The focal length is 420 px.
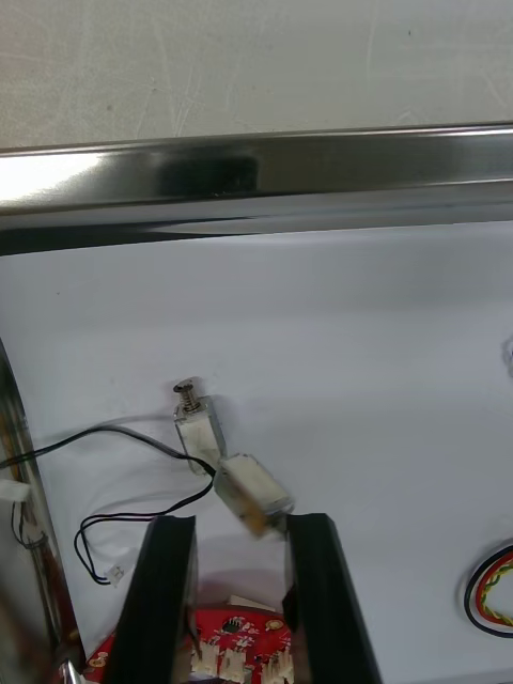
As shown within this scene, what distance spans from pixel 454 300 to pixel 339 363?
0.132ft

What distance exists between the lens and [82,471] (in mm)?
133

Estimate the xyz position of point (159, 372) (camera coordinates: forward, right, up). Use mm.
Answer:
(126, -26, -12)

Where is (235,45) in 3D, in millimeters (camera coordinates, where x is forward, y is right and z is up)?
(102, -3, 70)

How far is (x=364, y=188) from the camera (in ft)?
0.280

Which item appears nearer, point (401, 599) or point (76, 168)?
point (76, 168)

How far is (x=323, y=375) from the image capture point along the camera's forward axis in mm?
132

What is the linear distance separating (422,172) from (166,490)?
0.119m

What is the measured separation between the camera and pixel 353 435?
140mm

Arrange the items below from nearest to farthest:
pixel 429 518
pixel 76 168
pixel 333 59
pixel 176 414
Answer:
pixel 76 168 → pixel 333 59 → pixel 176 414 → pixel 429 518

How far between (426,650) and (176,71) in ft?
0.777

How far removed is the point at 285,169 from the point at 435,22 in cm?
6.5

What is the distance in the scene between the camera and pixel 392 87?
0.356ft

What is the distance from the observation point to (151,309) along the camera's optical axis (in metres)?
0.119

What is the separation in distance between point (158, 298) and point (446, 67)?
9.8 cm

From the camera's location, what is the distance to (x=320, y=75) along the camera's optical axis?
106 mm

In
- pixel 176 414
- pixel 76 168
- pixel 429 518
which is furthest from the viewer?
pixel 429 518

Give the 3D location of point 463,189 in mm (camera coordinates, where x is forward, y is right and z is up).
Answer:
(89, 47, 30)

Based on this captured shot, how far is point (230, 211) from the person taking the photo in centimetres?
9.2

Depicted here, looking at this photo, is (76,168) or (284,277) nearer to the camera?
(76,168)

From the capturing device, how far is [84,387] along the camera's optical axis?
0.408 feet

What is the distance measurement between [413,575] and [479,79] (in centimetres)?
17.2
